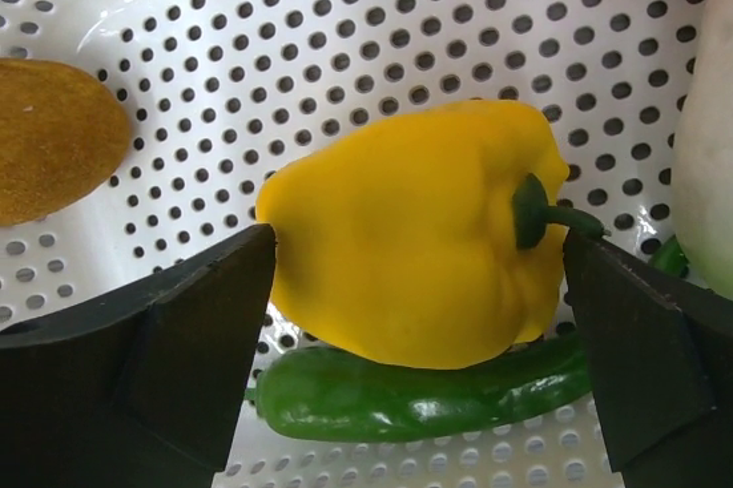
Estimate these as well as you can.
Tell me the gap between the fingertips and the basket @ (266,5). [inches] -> 4.4 in
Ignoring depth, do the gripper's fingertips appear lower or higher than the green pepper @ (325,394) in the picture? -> higher
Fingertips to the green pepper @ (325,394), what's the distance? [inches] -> 2.7 in
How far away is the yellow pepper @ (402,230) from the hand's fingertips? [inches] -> 0.8 in
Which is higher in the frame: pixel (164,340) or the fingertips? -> the fingertips
